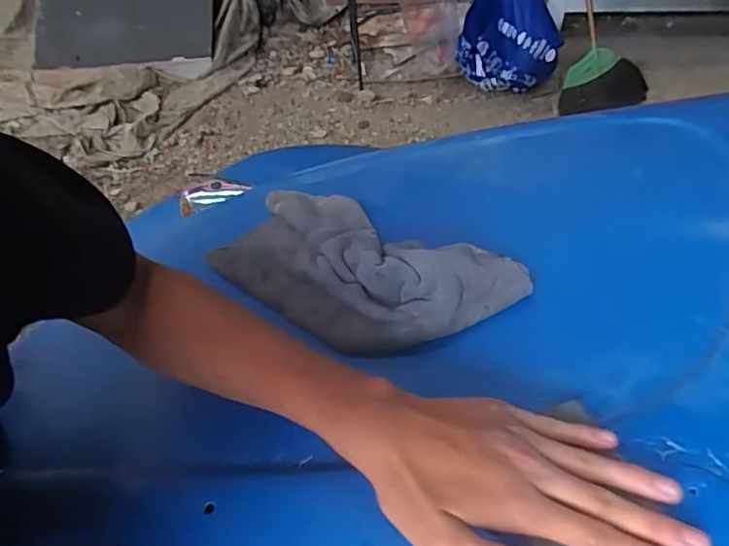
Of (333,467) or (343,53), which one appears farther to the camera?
(343,53)

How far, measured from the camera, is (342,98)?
7.478 ft

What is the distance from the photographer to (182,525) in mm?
382

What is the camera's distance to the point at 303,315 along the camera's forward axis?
1.599 ft

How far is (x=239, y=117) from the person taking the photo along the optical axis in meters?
2.216

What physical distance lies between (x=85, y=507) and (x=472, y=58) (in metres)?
1.945

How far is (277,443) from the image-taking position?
0.405 metres

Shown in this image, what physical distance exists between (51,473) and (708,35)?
2.595 meters

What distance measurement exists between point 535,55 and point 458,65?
0.282m

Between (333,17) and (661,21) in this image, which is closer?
(661,21)

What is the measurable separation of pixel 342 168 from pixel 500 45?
157.1 cm

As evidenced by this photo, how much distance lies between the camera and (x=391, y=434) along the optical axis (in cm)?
32.7

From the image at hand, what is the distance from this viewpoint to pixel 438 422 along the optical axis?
1.097 ft

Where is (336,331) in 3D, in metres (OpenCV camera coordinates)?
(-0.022, 0.047, 0.462)

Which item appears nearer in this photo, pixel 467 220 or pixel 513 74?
pixel 467 220

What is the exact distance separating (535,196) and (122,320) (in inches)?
16.64

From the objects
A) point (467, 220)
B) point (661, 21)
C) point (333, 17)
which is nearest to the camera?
point (467, 220)

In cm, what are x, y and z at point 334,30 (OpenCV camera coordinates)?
(-13.0, -106.4, 251.9)

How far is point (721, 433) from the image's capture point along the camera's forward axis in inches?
13.34

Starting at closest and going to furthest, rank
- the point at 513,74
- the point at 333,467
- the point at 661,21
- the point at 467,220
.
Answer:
the point at 333,467, the point at 467,220, the point at 513,74, the point at 661,21

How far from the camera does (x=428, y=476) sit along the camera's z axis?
314 millimetres

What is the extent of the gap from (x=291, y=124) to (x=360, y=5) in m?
0.671

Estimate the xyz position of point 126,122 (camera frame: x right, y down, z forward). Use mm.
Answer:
(-878, -555, 2122)
